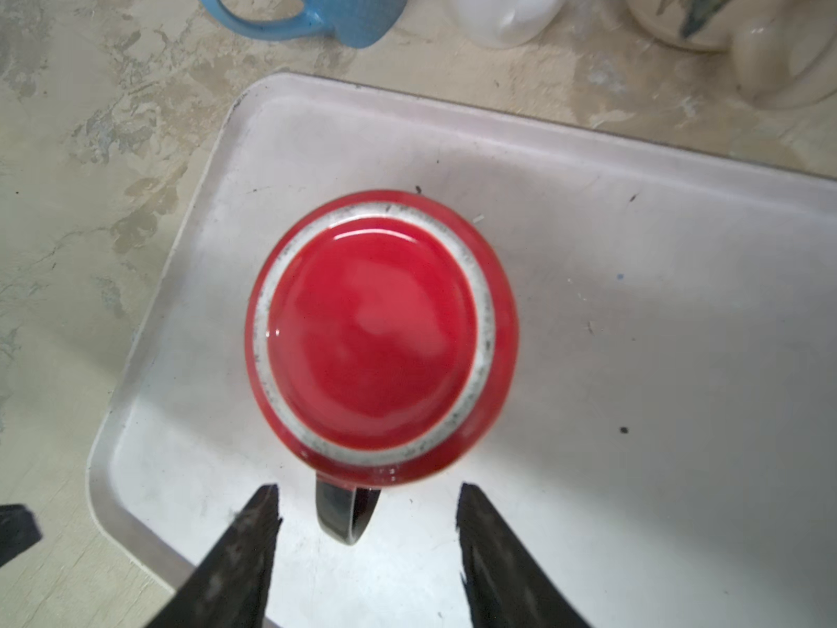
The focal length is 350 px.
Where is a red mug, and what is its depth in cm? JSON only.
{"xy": [421, 345], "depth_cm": 11.0}
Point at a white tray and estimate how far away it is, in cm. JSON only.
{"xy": [693, 269], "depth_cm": 15.6}
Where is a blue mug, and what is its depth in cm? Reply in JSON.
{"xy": [355, 20], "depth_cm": 19.9}
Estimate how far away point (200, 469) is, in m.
0.201
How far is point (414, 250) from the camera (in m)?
0.114
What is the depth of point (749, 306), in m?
0.149
